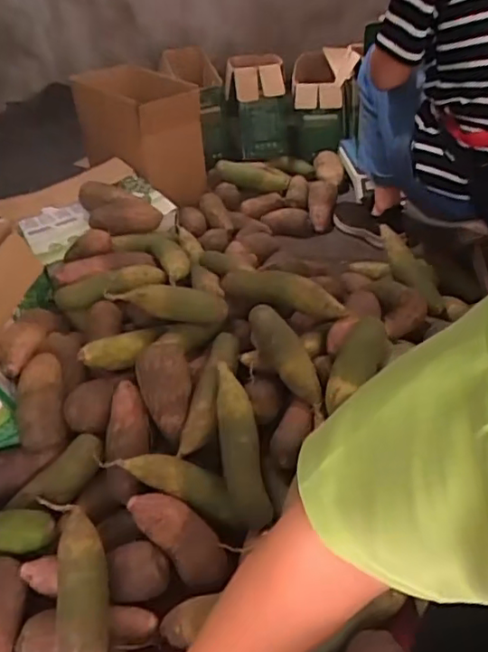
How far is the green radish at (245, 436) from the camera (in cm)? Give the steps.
Endpoints: (223, 361), (256, 531)
True span ≈ 24.9 cm
Span in the image = sqrt((256 - 223)^2 + (531 - 361)^2) = 173 px
Focal length ≈ 590 px
Depth = focal length * true span / span in the image = 590 * 24.9 / 173 = 84.9 cm
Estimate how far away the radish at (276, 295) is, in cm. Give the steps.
Endpoints: (222, 279), (346, 309)
True span ≈ 21.9 cm
Span in the image = sqrt((346 - 222)^2 + (309 - 279)^2) = 128 px
Depth = focal length * true span / span in the image = 590 * 21.9 / 128 = 100.9 cm
